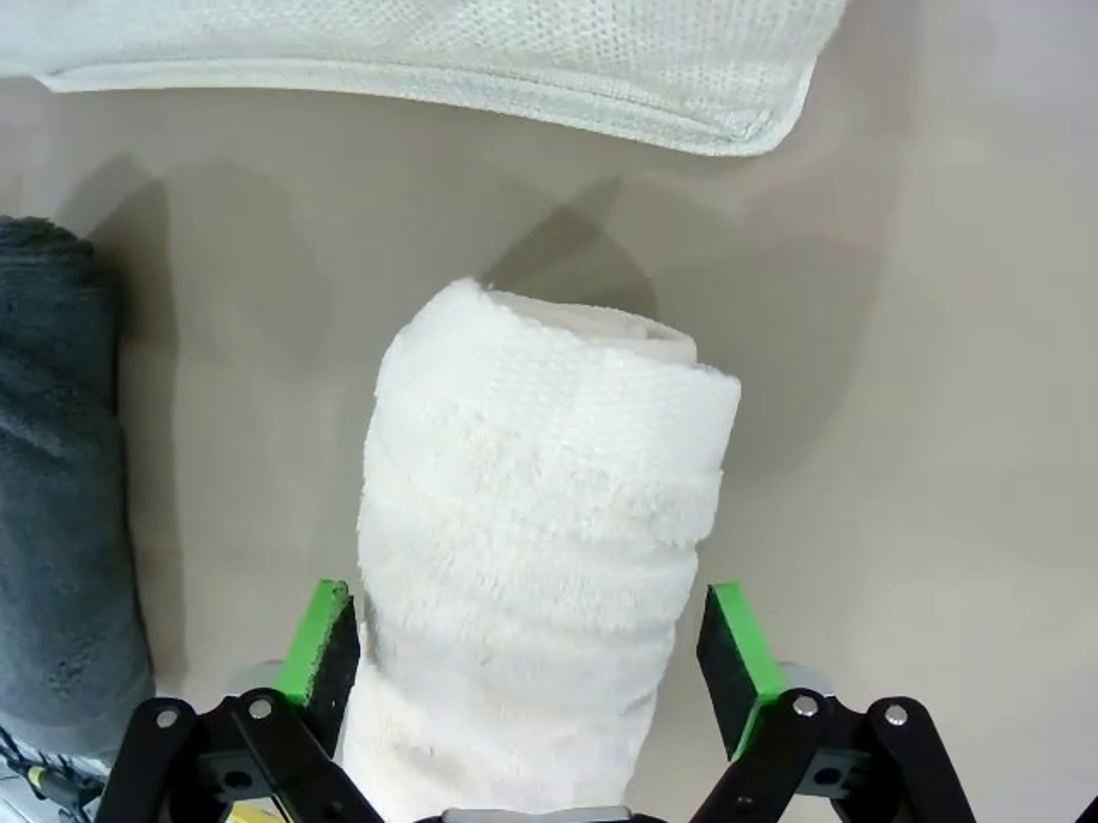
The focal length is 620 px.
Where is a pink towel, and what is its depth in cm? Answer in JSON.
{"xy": [534, 551], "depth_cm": 10.8}
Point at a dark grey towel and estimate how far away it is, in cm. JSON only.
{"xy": [62, 499], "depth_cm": 15.1}
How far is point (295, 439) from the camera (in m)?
0.188
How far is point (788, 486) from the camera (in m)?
0.171
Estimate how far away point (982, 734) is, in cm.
19.0
